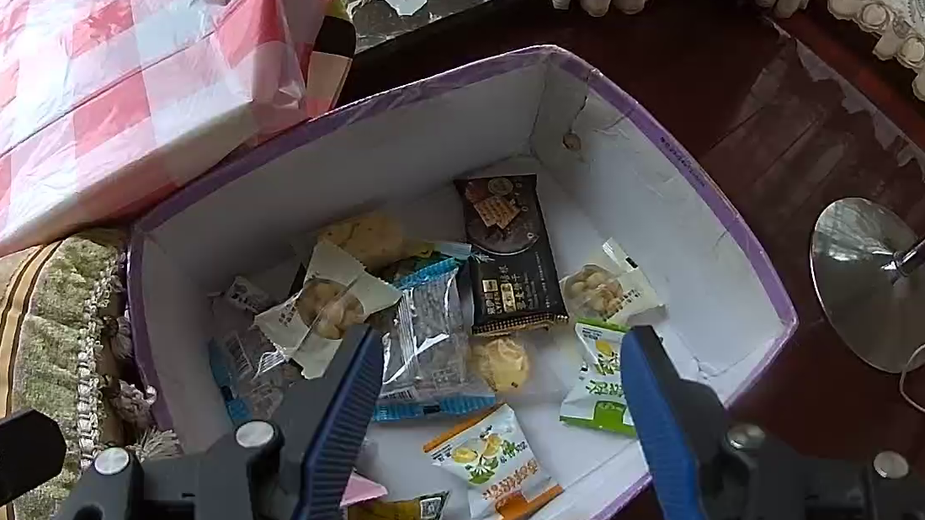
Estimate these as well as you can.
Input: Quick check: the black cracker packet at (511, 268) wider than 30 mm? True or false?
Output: True.
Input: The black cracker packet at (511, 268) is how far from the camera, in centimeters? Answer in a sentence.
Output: In this image, the depth of the black cracker packet at (511, 268) is roughly 36.0 cm.
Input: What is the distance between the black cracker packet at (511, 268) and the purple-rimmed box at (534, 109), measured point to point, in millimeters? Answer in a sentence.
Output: The black cracker packet at (511, 268) and the purple-rimmed box at (534, 109) sit about 123 mm from each other.
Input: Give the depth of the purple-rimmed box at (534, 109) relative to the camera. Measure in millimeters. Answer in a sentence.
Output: The distance between the lens and the purple-rimmed box at (534, 109) is 394 mm.
